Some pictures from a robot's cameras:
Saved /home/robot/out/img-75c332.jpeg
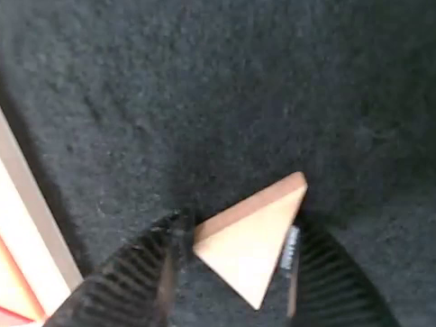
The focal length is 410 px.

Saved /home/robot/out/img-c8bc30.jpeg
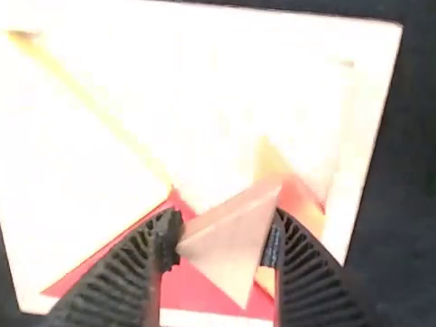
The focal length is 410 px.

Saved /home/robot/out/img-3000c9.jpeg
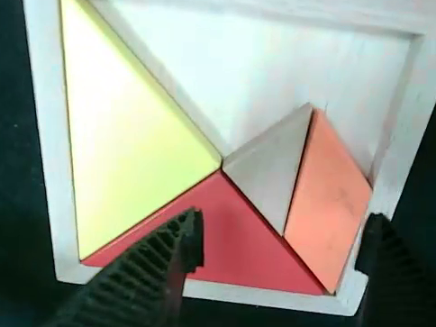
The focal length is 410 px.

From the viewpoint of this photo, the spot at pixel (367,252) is 114 millimetres away.
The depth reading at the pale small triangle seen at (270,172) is 140 millimetres.
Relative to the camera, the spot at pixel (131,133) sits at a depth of 138 millimetres.
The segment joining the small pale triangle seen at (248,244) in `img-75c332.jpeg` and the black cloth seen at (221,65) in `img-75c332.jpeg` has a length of 49 millimetres.
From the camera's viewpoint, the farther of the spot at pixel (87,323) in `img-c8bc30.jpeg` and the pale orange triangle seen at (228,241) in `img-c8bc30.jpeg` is the pale orange triangle seen at (228,241) in `img-c8bc30.jpeg`.
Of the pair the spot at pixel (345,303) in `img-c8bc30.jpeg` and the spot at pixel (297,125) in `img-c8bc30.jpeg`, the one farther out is the spot at pixel (297,125) in `img-c8bc30.jpeg`.
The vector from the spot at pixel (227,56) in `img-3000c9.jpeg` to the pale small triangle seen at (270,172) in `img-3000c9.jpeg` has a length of 41 millimetres.
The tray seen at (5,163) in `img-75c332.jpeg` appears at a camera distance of 97 millimetres.
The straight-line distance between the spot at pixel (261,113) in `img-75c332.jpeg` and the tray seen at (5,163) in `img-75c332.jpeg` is 60 millimetres.
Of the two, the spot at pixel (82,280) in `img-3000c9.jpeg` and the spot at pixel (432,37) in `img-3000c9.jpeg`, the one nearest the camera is the spot at pixel (432,37) in `img-3000c9.jpeg`.
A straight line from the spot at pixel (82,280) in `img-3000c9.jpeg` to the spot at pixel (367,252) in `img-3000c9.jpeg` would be 116 millimetres long.
